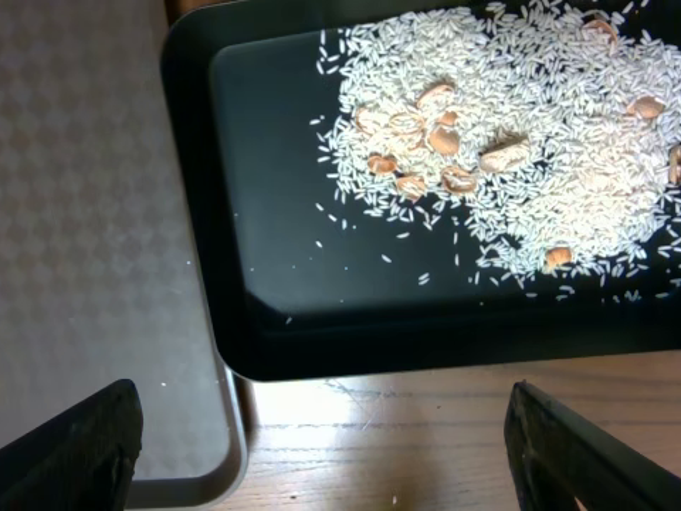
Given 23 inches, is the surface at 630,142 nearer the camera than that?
Yes.
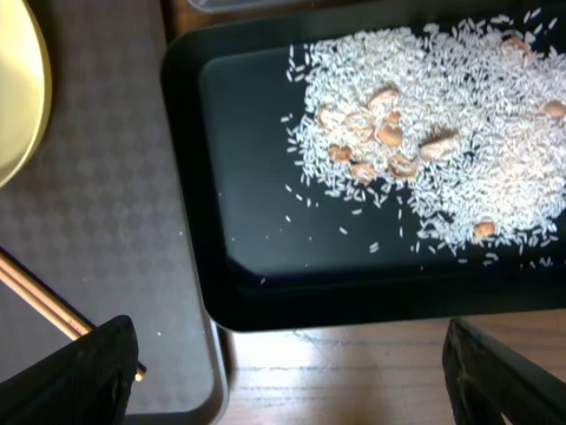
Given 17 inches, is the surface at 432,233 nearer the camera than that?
Yes.
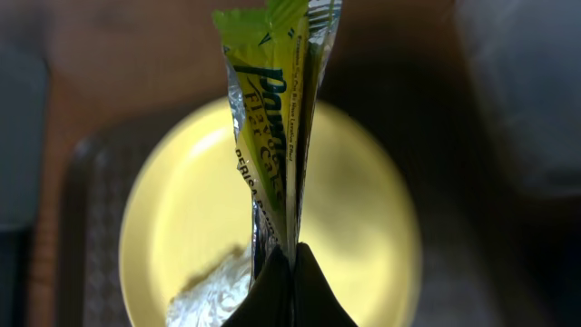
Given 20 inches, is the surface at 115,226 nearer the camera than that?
Yes.
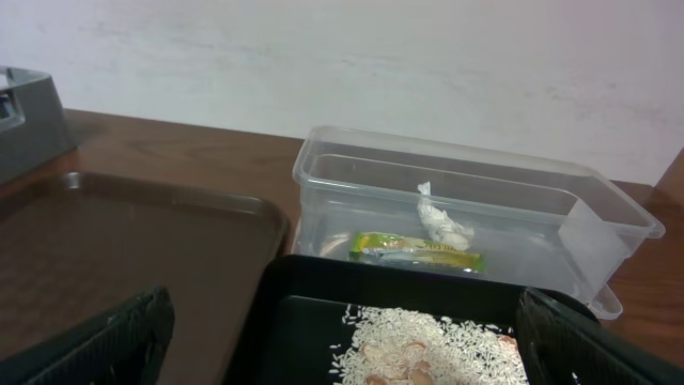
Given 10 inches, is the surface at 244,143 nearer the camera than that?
No.
